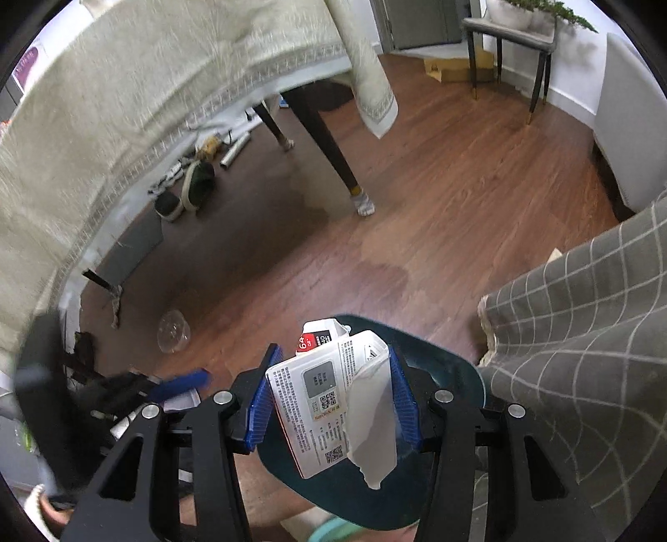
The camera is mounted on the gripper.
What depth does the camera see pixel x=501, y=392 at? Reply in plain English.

From where the picture was taken, pixel x=501, y=392 is about 195 mm away.

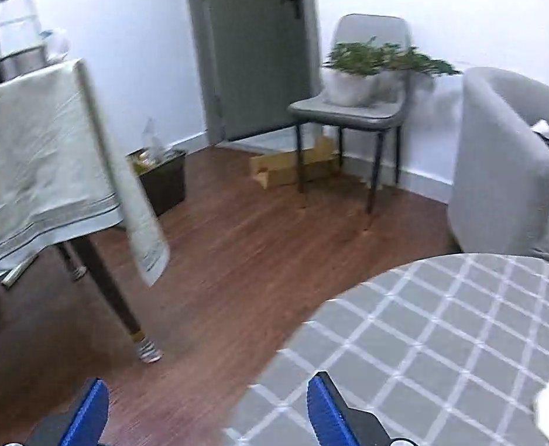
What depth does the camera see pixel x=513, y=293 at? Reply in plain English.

From where the picture was taken, pixel x=513, y=293 is about 269 mm away.

